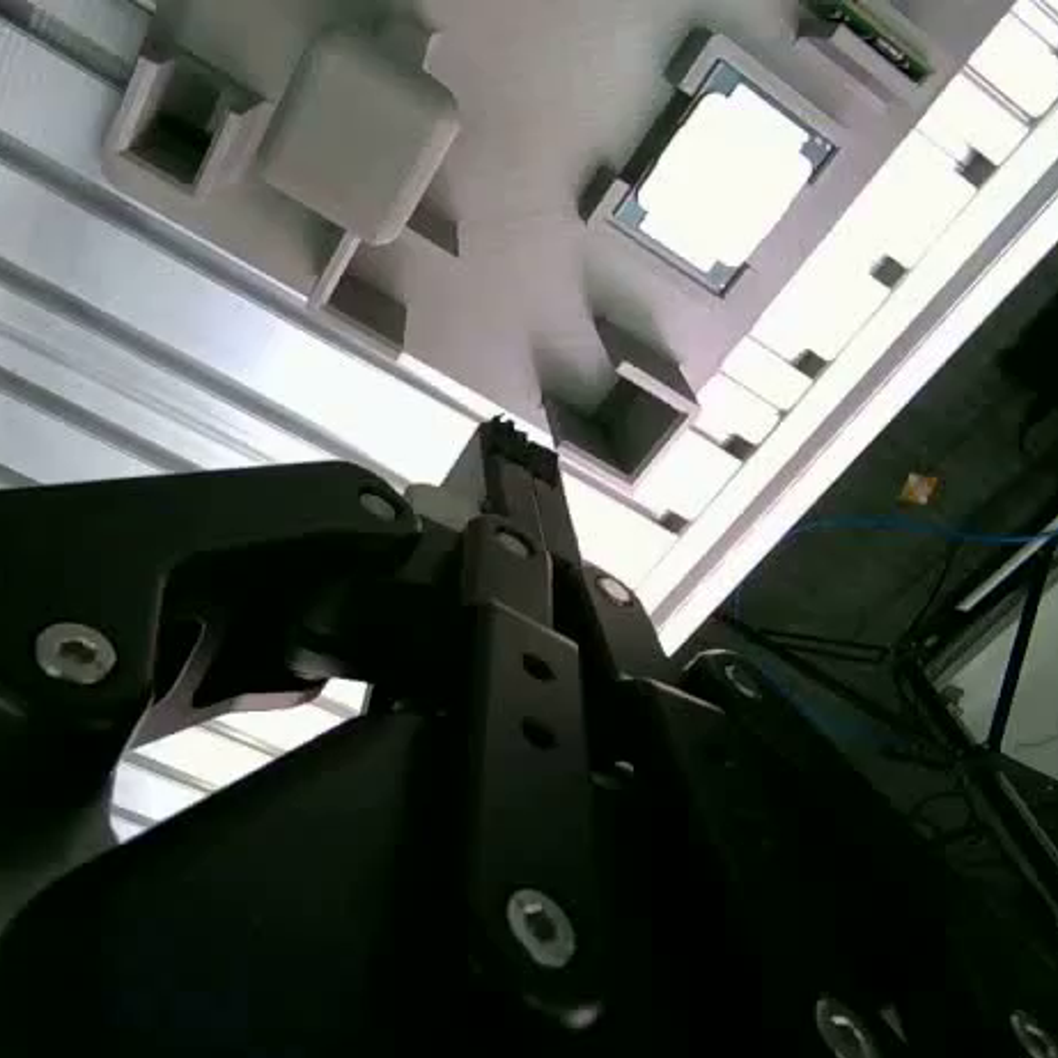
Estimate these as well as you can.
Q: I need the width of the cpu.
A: The real-world width of the cpu is close to 1.7 in.
